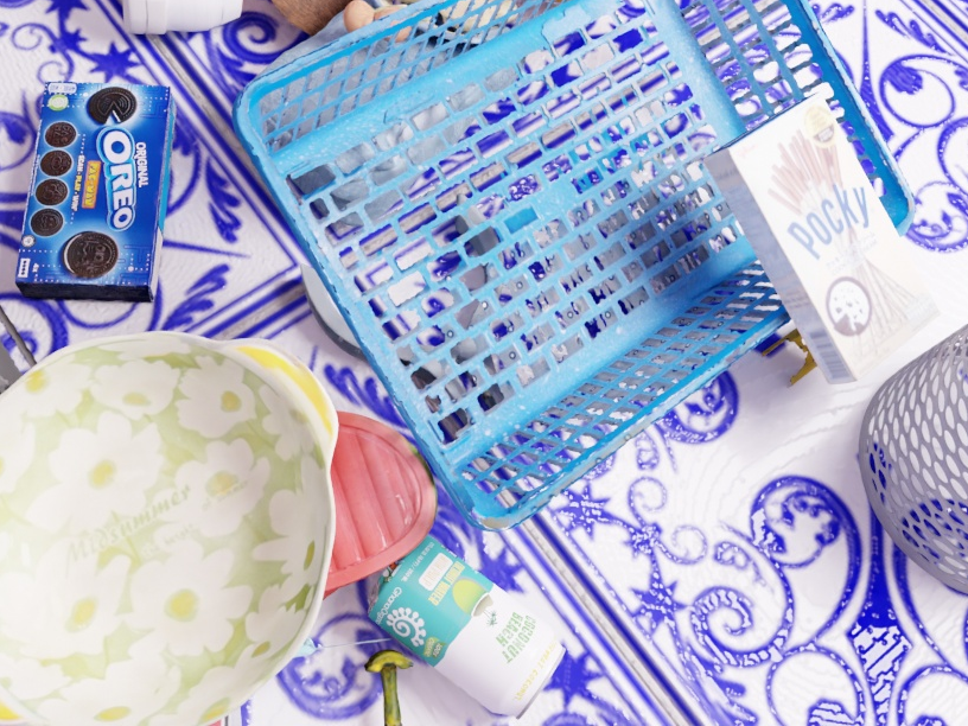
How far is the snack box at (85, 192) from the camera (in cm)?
69.5
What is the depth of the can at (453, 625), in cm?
58.8
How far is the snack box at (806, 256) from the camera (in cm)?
62.1
